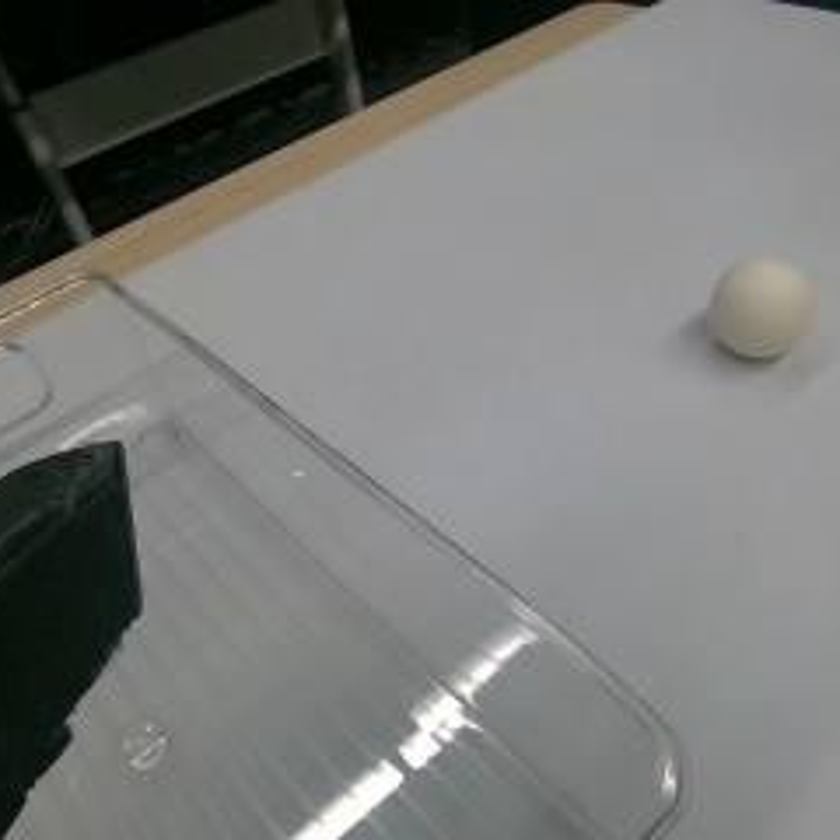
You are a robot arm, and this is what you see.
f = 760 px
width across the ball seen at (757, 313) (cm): 3.9
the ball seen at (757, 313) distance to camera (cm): 29.2
